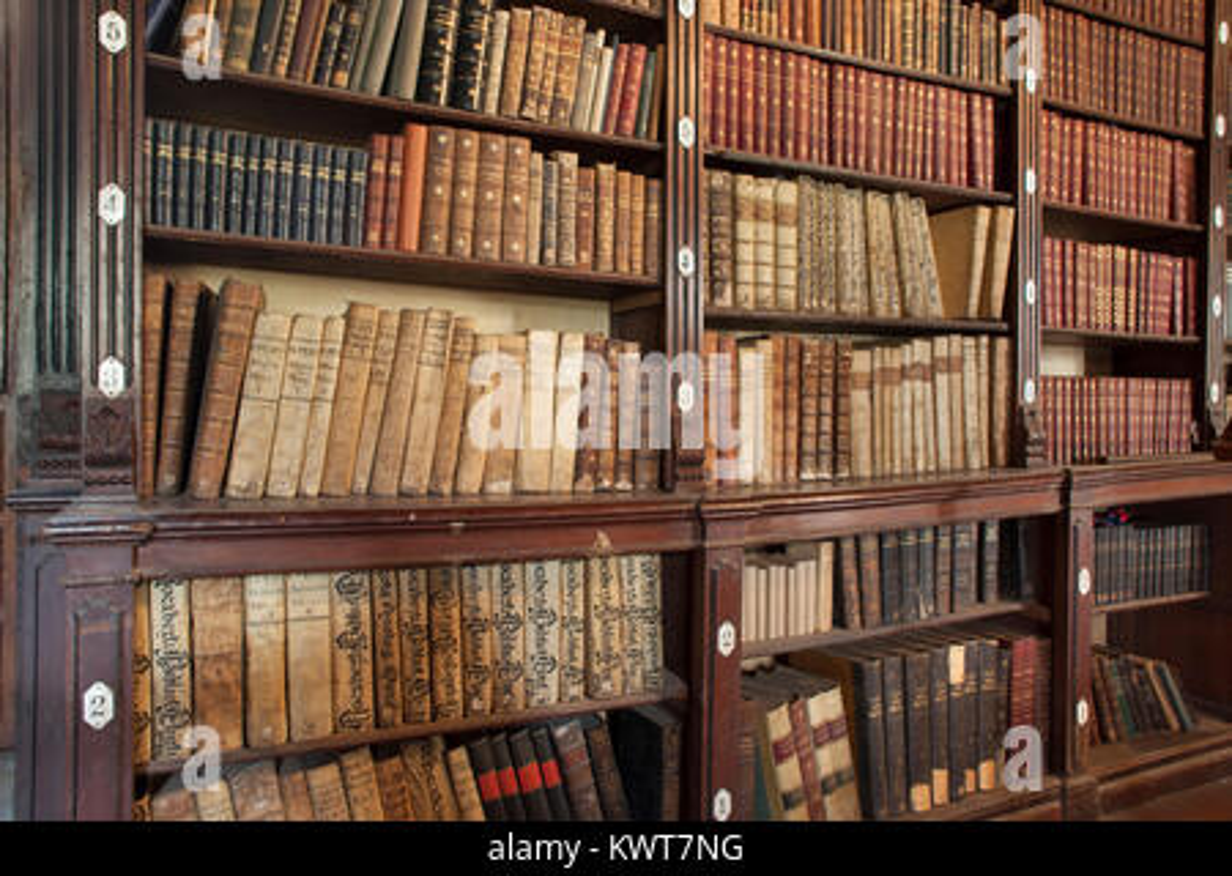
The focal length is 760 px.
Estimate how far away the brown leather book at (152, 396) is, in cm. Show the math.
Endpoints: (155, 272), (150, 495)
Physical size ≈ 34.4 cm
Size in the image = √((155 - 150)² + (495 - 272)²) = 223 px
Distance = focal length · physical size / size in the image = 760 · 34.4 / 223 = 117.2 cm
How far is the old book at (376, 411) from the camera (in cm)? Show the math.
Endpoints: (390, 307), (360, 494)
Physical size ≈ 31.7 cm
Size in the image = √((390 - 360)² + (494 - 307)²) = 189 px
Distance = focal length · physical size / size in the image = 760 · 31.7 / 189 = 127.5 cm
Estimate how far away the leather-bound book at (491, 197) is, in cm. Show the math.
Endpoints: (493, 134), (485, 260)
Physical size ≈ 22.7 cm
Size in the image = √((493 - 485)² + (260 - 134)²) = 126 px
Distance = focal length · physical size / size in the image = 760 · 22.7 / 126 = 136.9 cm
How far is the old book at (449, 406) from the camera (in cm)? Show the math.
Endpoints: (467, 318), (440, 495)
Physical size ≈ 31.2 cm
Size in the image = √((467 - 440)² + (495 - 318)²) = 179 px
Distance = focal length · physical size / size in the image = 760 · 31.2 / 179 = 132.5 cm
